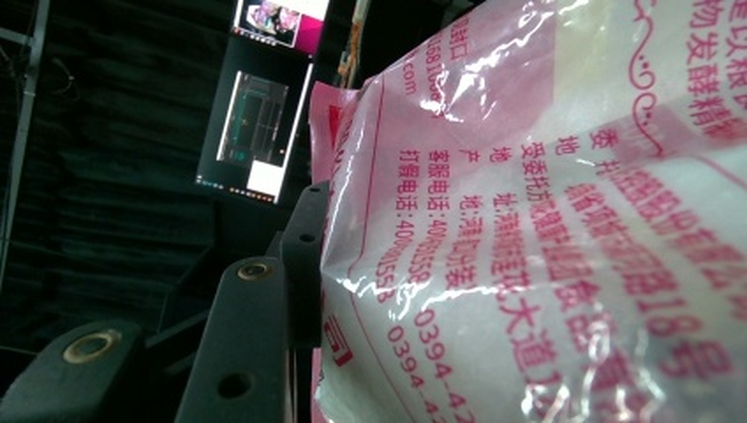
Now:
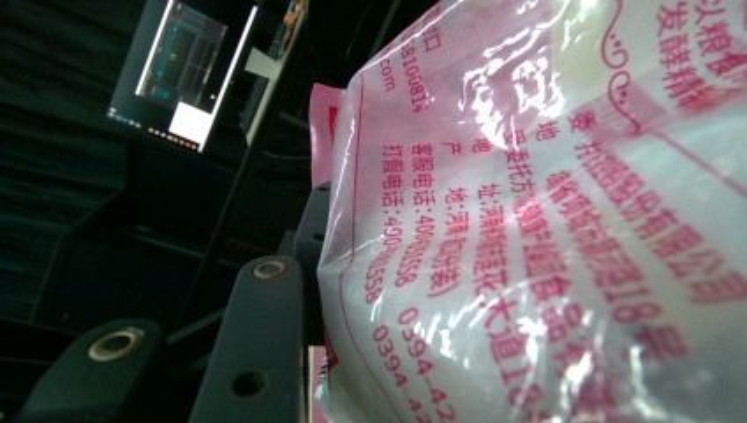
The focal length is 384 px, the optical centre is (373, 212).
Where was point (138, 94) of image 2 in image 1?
[218, 159]
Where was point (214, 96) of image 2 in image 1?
[282, 150]
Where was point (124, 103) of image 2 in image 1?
[208, 169]
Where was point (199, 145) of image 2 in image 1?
[275, 197]
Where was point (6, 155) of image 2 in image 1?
[121, 228]
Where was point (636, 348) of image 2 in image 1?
moved
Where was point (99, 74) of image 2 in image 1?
[186, 147]
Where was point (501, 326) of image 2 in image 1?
moved
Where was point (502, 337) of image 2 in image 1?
moved
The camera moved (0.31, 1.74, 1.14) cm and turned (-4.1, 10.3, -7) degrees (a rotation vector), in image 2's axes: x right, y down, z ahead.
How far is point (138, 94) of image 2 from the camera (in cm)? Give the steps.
In image 1: (218, 159)
Lens distortion: small
With the camera's turn undone = (218, 159) rotated by (4.1, -10.3, 7) degrees = (138, 99)
Disparity in y = 99 − 94 = 5 px, too small to triangulate
Depth by eye ≈ 131.4 cm
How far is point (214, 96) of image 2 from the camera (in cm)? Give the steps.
In image 1: (282, 150)
Lens distortion: small
With the camera's turn undone = (282, 150) rotated by (4.1, -10.3, 7) degrees = (214, 101)
Disparity in y = 101 − 96 = 5 px, too small to triangulate
Depth by eye ≈ 135.3 cm
